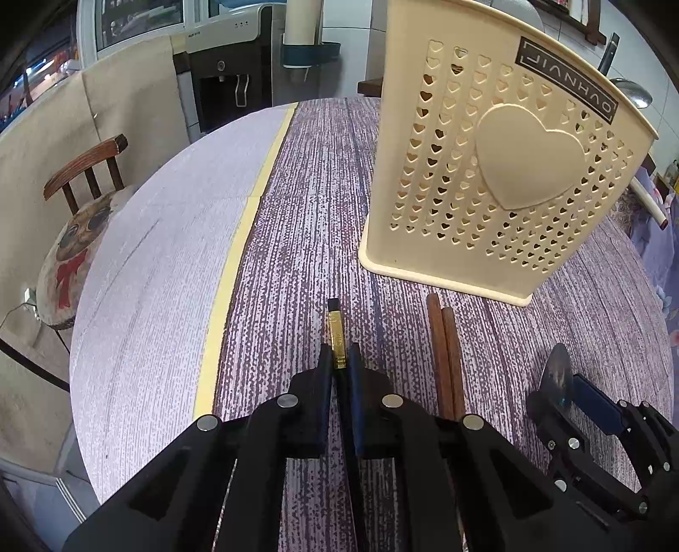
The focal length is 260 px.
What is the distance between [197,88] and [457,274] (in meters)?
0.883

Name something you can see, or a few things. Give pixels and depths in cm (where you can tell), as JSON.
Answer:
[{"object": "gold band", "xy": [336, 336]}, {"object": "wooden chair", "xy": [84, 169]}, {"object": "table", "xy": [297, 191], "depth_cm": 20.7}]

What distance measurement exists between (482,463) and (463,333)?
9.9cm

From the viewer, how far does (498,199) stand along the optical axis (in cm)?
9.8

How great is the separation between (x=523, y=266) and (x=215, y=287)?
187 mm

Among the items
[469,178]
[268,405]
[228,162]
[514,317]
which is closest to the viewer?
[268,405]

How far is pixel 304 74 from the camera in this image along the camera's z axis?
0.509 m

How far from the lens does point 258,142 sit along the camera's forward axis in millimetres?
267

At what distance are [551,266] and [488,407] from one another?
3.60 inches

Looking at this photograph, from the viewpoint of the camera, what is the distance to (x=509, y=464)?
47 mm

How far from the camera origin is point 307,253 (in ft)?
0.547

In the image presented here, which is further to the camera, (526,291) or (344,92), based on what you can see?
(344,92)

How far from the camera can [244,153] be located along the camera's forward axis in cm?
24.9

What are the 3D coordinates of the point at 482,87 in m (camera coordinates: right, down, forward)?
(0.050, -0.070, 0.062)

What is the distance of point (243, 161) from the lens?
23.8 cm

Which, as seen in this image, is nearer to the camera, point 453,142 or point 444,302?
point 453,142

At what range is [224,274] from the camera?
15.4 centimetres

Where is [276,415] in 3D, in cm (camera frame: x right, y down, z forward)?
(-1.9, 3.9, 7.0)
